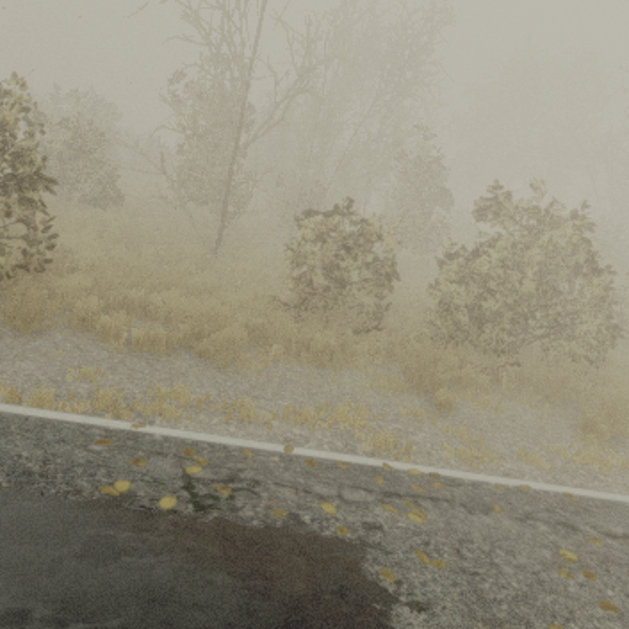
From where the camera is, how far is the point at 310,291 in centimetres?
1010

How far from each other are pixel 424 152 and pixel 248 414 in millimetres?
14116

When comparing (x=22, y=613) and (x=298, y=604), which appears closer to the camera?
(x=22, y=613)

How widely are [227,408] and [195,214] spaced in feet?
43.7

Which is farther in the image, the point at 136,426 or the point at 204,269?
the point at 204,269

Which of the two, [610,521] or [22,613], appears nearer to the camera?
[22,613]

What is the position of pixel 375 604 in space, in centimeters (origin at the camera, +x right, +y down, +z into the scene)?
(40, 185, 396)

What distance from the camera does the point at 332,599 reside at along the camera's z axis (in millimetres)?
3925

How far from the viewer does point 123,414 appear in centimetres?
579

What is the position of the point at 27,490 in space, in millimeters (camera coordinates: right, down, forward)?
(-2025, 1215, 4290)

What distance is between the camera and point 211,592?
3754 mm

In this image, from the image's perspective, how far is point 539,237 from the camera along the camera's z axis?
33.9 feet

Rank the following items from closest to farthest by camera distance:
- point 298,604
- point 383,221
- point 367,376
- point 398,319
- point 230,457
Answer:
point 298,604, point 230,457, point 367,376, point 398,319, point 383,221

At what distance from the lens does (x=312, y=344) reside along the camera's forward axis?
8571 millimetres

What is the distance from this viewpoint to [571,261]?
10437 mm

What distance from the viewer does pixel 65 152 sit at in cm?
1495

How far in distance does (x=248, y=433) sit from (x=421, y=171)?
12.6 meters

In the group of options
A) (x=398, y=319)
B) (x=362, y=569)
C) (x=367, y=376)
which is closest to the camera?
(x=362, y=569)

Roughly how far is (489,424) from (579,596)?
3.48m

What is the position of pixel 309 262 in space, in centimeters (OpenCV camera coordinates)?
(-8, -93, 980)

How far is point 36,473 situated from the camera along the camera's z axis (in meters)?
4.51

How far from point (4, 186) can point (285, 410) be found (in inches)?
206
